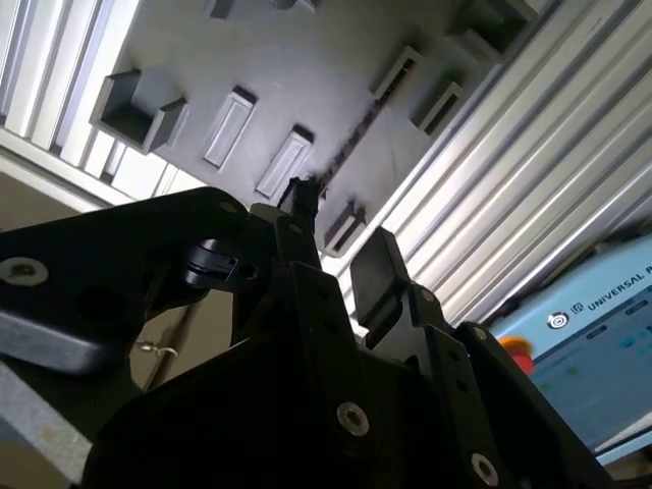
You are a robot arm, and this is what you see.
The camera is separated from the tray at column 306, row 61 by 26.2 centimeters.
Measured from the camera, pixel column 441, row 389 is 7.7 centimeters away.
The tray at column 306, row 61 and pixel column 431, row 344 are 22.6 centimeters apart.
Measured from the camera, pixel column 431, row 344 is 9.0 centimeters away.
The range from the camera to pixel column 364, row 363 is 8.4 centimeters.
